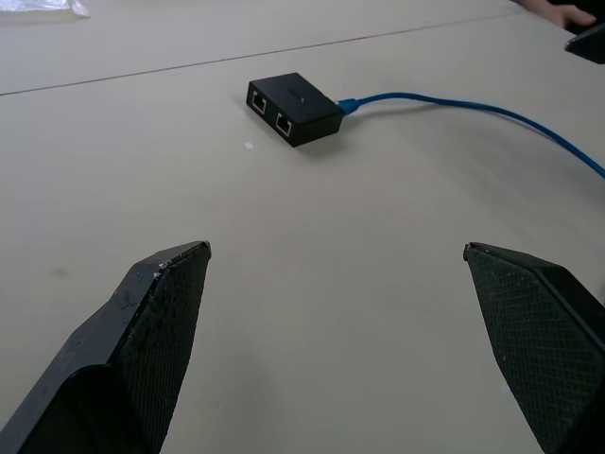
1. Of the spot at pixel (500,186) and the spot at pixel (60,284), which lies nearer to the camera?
The spot at pixel (60,284)
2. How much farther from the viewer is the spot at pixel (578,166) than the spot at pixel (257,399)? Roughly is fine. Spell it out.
Twenty centimetres
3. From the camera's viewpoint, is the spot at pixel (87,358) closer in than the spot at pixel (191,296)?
Yes
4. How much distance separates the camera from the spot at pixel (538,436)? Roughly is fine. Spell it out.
Seven centimetres
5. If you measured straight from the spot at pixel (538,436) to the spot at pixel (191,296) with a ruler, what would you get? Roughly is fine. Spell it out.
Seven centimetres
